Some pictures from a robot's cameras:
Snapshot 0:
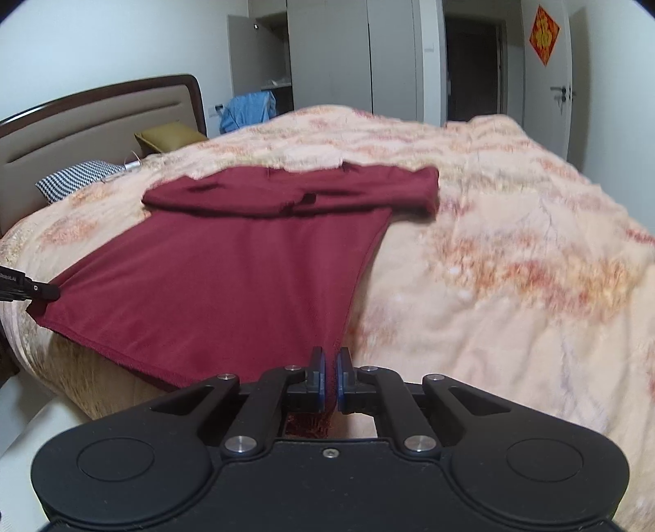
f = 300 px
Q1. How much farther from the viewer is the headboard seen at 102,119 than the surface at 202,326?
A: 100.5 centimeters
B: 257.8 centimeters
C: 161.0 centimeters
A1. A: 100.5 centimeters

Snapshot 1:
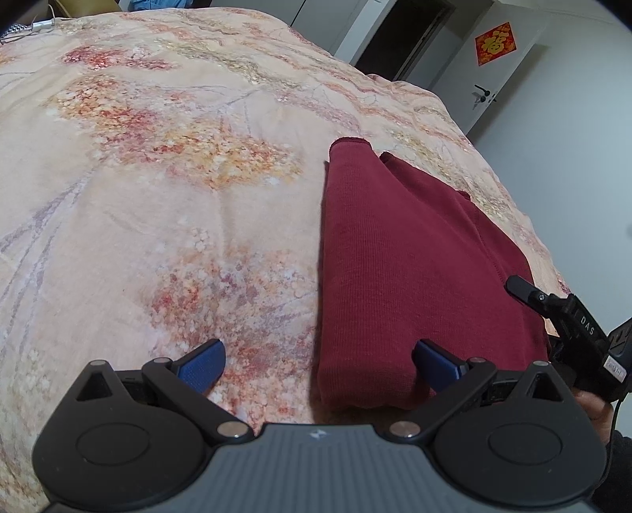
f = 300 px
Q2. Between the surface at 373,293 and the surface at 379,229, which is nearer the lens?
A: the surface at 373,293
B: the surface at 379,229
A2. A: the surface at 373,293

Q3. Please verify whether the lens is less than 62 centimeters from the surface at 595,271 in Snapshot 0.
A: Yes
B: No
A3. A: Yes

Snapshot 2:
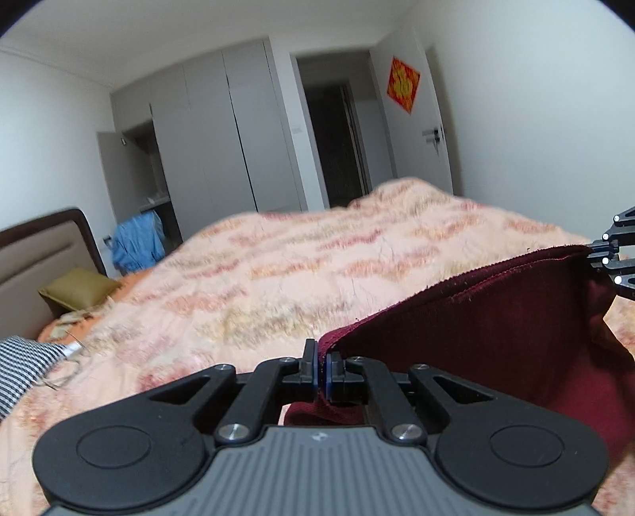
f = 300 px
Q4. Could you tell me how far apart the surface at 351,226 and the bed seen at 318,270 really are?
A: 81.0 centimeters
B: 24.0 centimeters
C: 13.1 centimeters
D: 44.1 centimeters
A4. D: 44.1 centimeters

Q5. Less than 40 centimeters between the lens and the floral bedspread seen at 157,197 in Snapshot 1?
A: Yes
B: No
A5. A: Yes

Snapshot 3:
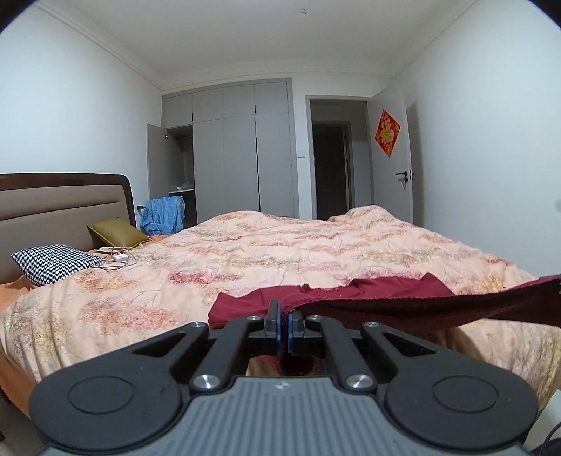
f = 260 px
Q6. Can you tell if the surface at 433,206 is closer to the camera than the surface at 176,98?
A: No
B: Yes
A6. B: Yes

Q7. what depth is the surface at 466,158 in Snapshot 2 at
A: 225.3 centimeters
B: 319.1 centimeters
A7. A: 225.3 centimeters

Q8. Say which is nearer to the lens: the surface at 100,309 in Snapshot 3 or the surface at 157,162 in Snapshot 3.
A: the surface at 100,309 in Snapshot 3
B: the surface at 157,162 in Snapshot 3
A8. A: the surface at 100,309 in Snapshot 3

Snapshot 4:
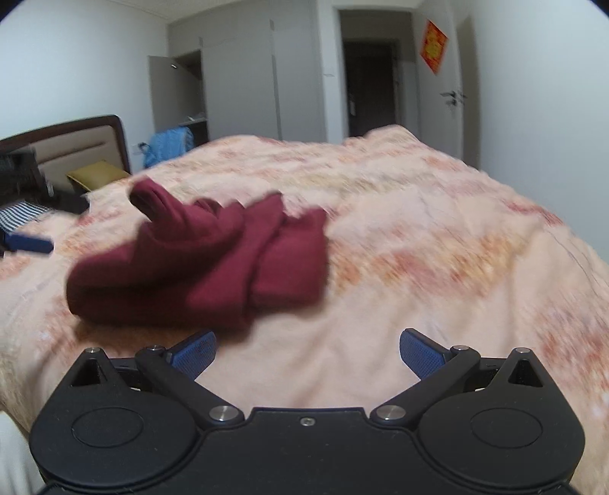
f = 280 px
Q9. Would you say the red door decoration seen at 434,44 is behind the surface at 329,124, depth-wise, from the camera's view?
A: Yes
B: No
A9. B: No

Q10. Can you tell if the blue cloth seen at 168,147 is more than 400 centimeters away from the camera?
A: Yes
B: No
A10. B: No

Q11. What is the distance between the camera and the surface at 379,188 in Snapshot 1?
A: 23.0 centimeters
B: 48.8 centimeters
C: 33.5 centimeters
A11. A: 23.0 centimeters

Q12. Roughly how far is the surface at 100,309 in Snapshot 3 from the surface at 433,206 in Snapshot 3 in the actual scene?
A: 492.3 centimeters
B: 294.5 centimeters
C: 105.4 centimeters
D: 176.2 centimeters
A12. B: 294.5 centimeters

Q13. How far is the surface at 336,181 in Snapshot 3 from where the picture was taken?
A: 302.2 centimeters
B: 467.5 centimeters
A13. B: 467.5 centimeters

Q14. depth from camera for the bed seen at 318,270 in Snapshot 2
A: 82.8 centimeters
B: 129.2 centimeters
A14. A: 82.8 centimeters

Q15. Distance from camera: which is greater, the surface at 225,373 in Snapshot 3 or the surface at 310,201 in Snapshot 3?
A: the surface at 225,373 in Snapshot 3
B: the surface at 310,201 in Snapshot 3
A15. B: the surface at 310,201 in Snapshot 3

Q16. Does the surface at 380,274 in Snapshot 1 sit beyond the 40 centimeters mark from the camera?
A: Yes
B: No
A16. B: No

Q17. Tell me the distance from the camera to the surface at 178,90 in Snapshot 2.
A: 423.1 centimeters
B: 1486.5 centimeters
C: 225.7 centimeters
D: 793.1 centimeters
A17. C: 225.7 centimeters

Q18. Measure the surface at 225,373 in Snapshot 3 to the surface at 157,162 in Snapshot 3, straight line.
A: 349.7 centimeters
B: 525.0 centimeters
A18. A: 349.7 centimeters

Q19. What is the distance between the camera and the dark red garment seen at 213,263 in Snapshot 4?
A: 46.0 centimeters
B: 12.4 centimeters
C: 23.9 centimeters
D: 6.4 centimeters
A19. C: 23.9 centimeters

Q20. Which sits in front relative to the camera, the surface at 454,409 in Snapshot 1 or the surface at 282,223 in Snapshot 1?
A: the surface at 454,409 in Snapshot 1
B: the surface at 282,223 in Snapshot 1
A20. A: the surface at 454,409 in Snapshot 1

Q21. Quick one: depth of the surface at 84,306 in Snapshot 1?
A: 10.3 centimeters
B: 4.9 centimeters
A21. A: 10.3 centimeters

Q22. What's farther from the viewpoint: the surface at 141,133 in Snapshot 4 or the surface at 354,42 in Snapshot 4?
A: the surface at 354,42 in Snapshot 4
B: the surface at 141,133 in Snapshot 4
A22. A: the surface at 354,42 in Snapshot 4

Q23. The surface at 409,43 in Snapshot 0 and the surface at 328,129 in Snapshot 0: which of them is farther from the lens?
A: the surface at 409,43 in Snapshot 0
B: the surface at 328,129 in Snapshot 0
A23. A: the surface at 409,43 in Snapshot 0

